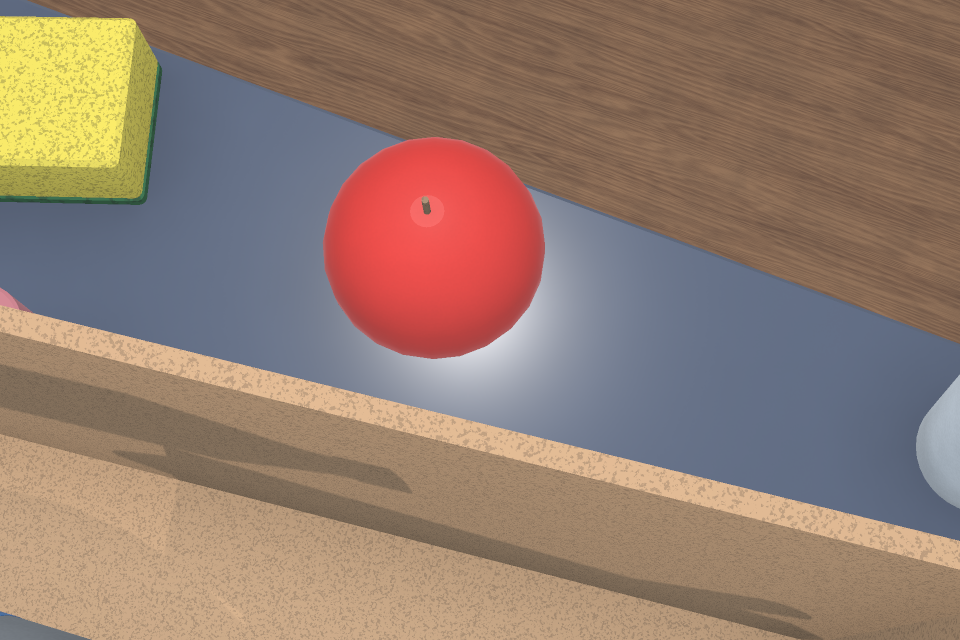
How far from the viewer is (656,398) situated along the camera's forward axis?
1.592ft

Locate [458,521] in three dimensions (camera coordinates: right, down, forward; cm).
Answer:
(-0.6, 6.0, 38.1)

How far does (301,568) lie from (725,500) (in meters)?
0.249

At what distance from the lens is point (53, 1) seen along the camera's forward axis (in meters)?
1.604

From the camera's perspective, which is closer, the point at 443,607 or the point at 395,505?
the point at 395,505

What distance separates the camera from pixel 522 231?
1.448ft

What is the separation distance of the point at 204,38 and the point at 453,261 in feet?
4.086

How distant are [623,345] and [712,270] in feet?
0.154

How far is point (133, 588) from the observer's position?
468mm

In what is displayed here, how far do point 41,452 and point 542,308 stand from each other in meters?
0.200

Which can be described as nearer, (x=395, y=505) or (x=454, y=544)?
(x=395, y=505)

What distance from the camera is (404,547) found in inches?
18.47

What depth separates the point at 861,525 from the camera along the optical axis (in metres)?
0.252

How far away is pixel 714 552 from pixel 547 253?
0.213 metres

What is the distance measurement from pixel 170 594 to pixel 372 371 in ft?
0.365

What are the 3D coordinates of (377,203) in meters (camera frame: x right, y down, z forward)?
(-0.035, -0.040, 0.434)

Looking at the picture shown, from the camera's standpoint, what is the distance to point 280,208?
1.682 ft

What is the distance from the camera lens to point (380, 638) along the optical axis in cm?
46.0

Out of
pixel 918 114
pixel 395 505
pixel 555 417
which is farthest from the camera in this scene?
pixel 918 114

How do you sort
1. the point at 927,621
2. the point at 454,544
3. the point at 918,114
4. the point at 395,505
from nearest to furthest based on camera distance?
the point at 927,621
the point at 395,505
the point at 454,544
the point at 918,114

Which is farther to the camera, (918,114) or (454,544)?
(918,114)

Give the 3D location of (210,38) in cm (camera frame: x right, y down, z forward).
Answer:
(-33.5, -35.0, 158.1)

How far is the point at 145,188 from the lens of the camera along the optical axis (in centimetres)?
51.2
